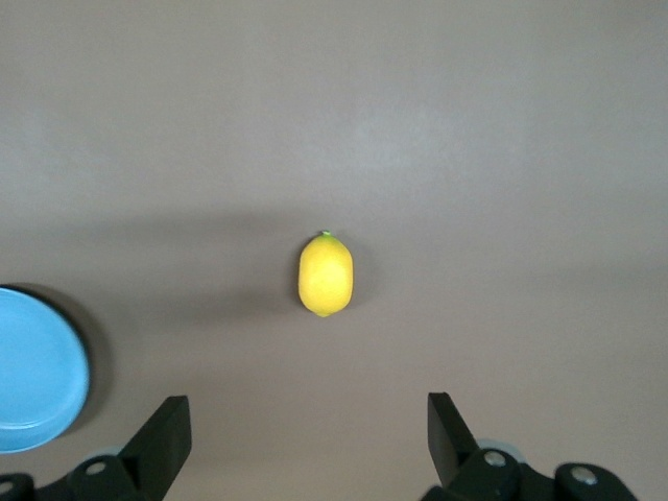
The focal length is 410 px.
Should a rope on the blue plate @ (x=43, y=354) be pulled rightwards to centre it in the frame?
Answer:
yes
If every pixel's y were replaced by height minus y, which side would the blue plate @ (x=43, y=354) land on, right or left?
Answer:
left
